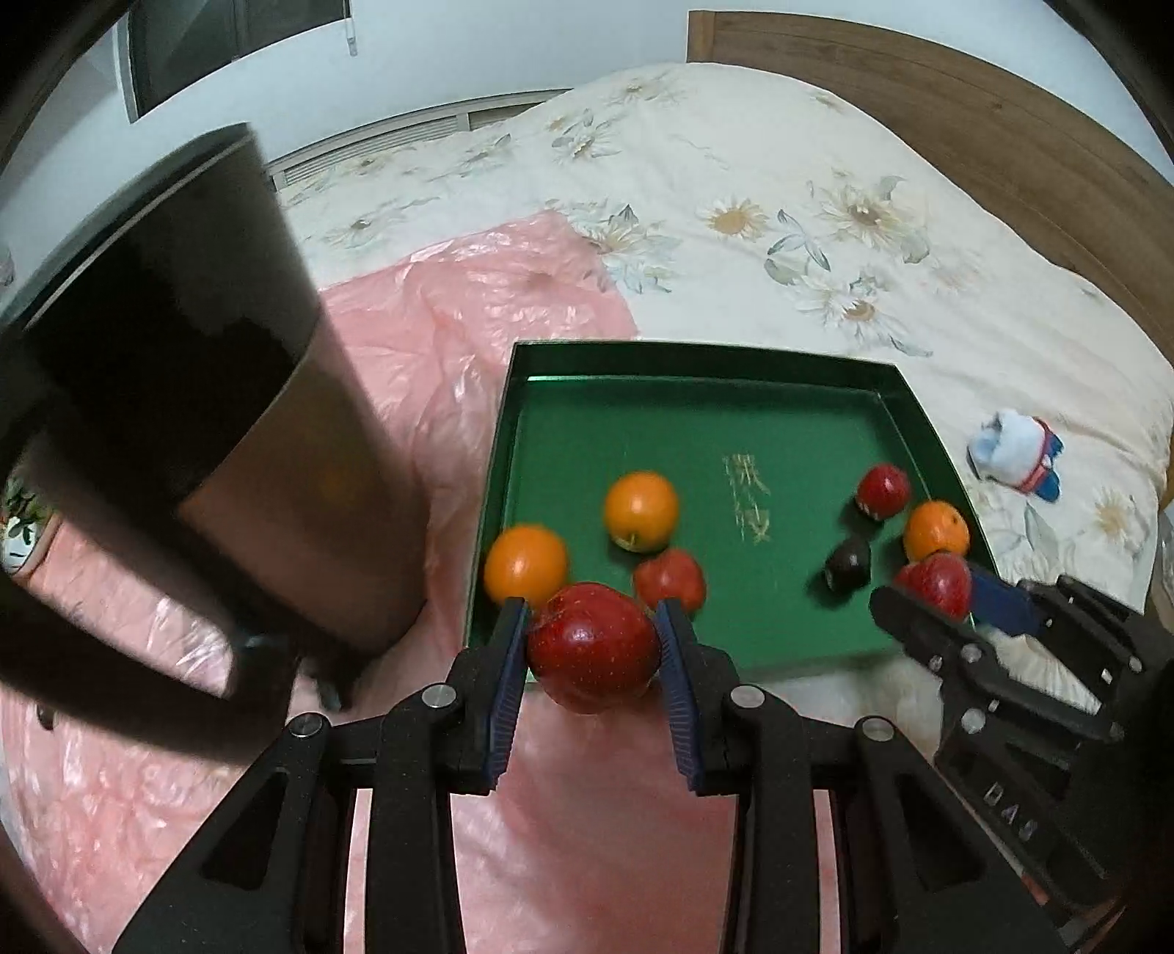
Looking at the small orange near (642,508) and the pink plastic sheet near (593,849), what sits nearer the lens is the pink plastic sheet.
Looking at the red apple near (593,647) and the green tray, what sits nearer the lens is the red apple.
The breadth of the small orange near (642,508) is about 1.4 in.
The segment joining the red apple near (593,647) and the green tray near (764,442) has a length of 8.9 in.
